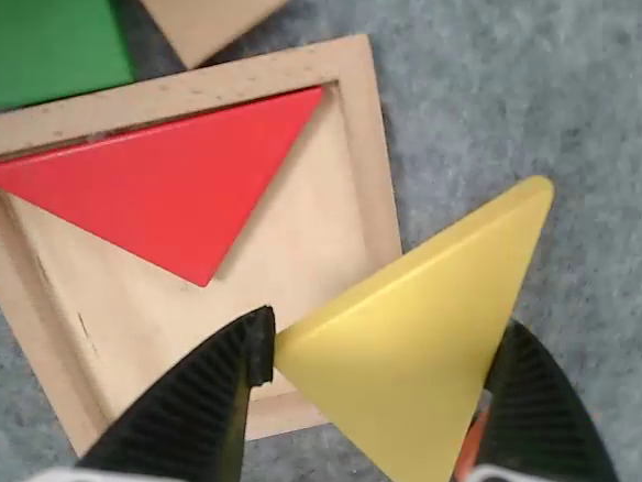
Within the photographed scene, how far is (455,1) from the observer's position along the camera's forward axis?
0.14 m

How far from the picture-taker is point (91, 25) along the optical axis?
0.401 feet

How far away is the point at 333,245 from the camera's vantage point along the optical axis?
15.5cm

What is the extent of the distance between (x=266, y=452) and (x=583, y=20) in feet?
0.60

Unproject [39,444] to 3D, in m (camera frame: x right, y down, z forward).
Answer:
(-0.101, 0.073, 0.179)

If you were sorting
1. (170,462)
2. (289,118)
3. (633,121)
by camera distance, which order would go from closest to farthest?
(170,462)
(289,118)
(633,121)

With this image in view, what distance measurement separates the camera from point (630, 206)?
167 millimetres

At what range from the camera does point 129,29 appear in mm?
133

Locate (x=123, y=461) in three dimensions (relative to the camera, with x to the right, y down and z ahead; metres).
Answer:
(-0.031, 0.035, 0.078)

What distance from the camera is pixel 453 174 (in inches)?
6.17

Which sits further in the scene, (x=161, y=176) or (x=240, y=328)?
(x=161, y=176)

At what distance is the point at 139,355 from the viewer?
0.551ft

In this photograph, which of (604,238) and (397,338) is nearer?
(397,338)

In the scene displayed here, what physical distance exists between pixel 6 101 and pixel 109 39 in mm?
31

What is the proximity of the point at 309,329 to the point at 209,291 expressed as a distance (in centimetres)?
6.0

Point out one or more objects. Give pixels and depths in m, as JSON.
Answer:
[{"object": "large yellow wooden triangle", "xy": [431, 311], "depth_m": 0.108}]

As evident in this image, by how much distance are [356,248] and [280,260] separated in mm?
24

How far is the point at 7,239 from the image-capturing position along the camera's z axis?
14.3 centimetres
